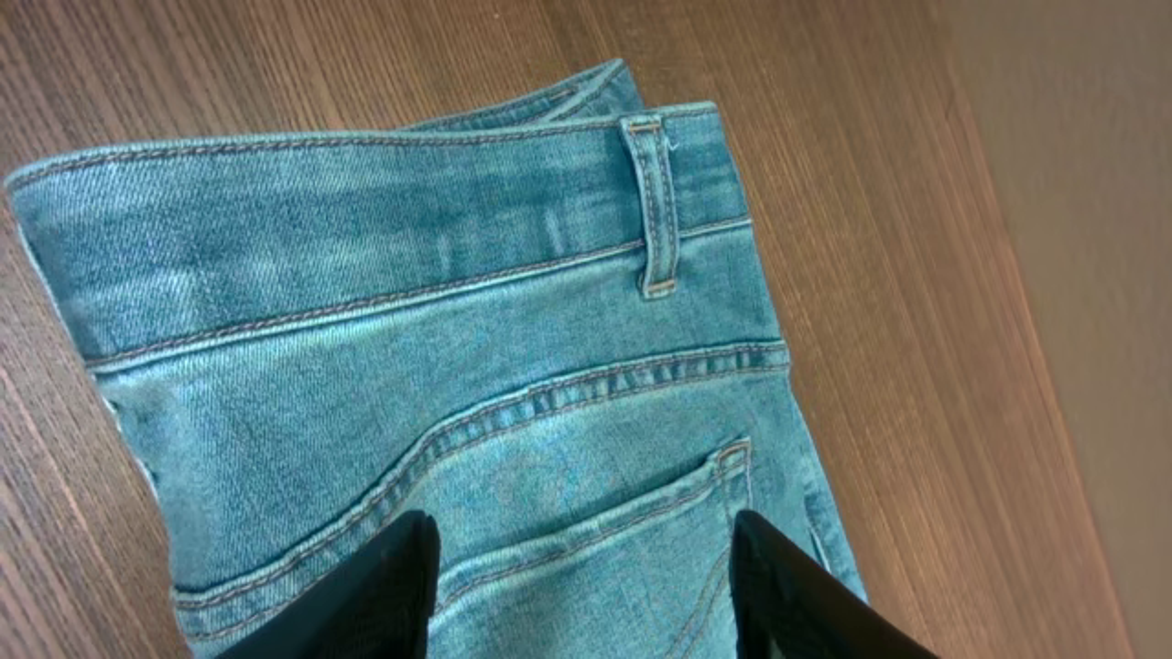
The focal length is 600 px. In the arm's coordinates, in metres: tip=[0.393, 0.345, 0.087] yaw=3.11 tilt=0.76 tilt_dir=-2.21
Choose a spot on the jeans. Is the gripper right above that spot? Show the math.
Jeans: pixel (429, 317)
Spot straight below the gripper: (430, 482)
Error right in the picture ≈ -0.004 m
Error up in the picture ≈ 0.050 m
Picture right, in the arm's axes = (cos(yaw), sin(yaw)) = (cos(3.11), sin(3.11)) = (-1.000, 0.032)
Picture up, in the arm's axes = (-sin(yaw), cos(yaw)) = (-0.032, -1.000)
Move = error right · picture right + error up · picture up = -0.004 · (-1.000, 0.032) + 0.050 · (-0.032, -1.000) = (0.002, -0.050) m
Target = tip + move = (0.393, 0.345) + (0.002, -0.050) = (0.395, 0.295) m
Distance to move = √(0.002² + (-0.050)²) = 0.050 m
Lined up (within 0.02 m)? 0.050 ≥ 0.02, so no
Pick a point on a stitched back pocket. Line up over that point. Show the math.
Stitched back pocket: pixel (608, 588)
Spot straight below the gripper: (430, 482)
Error right in the picture ≈ 0.063 m
Error up in the picture ≈ -0.038 m
Picture right, in the arm's axes = (cos(yaw), sin(yaw)) = (cos(3.11), sin(3.11)) = (-1.000, 0.032)
Picture up, in the arm's axes = (-sin(yaw), cos(yaw)) = (-0.032, -1.000)
Move = error right · picture right + error up · picture up = 0.063 · (-1.000, 0.032) + (-0.038) · (-0.032, -1.000) = (-0.062, 0.040) m
Target = tip + move = (0.393, 0.345) + (-0.062, 0.040) = (0.331, 0.385) m
Distance to move = √((-0.062)² + 0.040²) = 0.074 m
Already lined up (within 0.02 m)? 0.074 ≥ 0.02, so no
